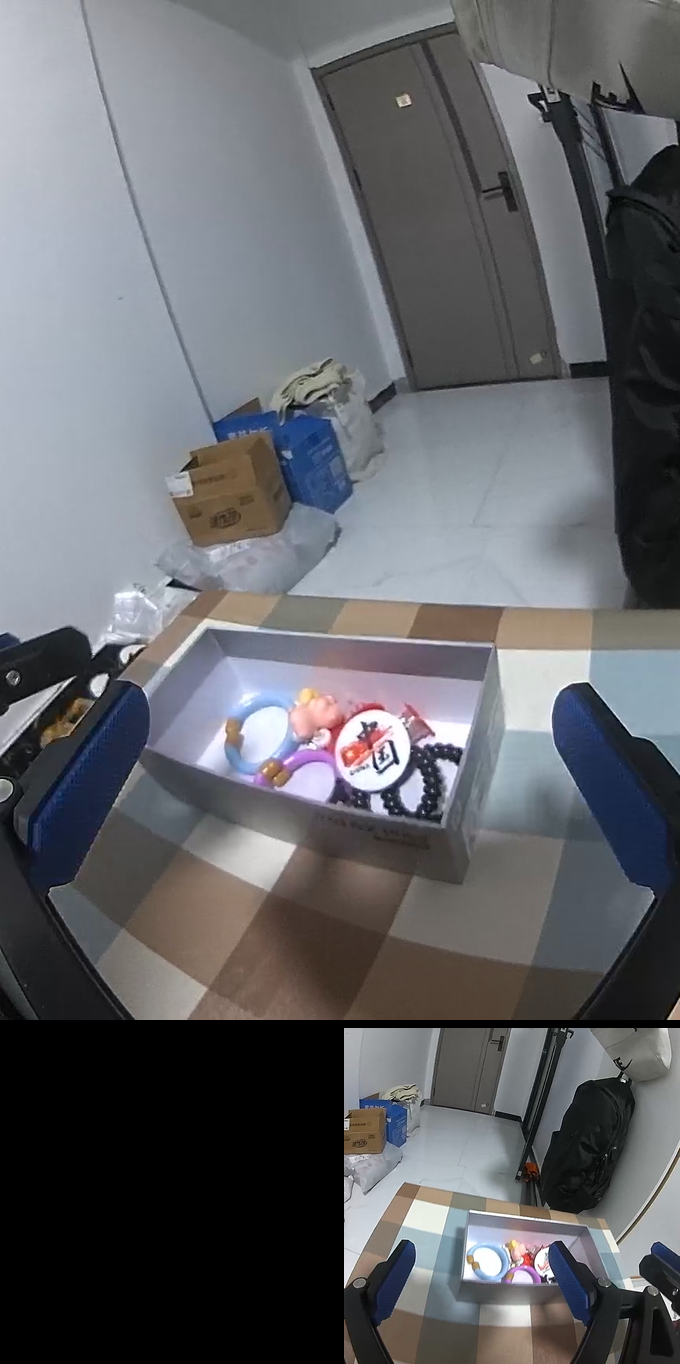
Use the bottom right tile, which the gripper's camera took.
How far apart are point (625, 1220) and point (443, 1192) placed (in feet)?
1.531

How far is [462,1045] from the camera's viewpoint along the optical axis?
1715mm

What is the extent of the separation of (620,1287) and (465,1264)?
0.879 ft

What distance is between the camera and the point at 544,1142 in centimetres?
128.5

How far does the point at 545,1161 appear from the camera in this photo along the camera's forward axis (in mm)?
705

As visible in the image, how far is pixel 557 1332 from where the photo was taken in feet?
0.632

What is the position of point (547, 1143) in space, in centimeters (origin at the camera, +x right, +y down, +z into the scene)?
(24.4, -34.5, 122.9)

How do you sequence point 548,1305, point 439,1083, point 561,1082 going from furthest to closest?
point 439,1083, point 561,1082, point 548,1305

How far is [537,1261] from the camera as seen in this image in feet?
0.822

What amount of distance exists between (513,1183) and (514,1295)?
1.044m

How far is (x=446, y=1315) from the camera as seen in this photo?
17.4cm

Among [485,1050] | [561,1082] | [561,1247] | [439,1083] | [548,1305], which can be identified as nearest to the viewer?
[561,1247]

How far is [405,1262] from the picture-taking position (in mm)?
85

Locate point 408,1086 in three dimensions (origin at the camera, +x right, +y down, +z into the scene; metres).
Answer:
(-0.720, -0.808, 1.067)

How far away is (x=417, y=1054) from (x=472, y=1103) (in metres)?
0.970

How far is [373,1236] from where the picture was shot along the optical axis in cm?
21.3

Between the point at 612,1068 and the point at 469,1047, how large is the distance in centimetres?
197.2

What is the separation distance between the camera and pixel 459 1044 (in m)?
1.702

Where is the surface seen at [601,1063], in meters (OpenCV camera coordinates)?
(0.418, -0.563, 0.621)

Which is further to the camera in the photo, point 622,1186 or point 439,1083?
point 439,1083

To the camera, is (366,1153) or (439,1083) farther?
(439,1083)

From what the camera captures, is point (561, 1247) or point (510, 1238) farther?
point (510, 1238)

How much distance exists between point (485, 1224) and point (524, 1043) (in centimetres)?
239.5
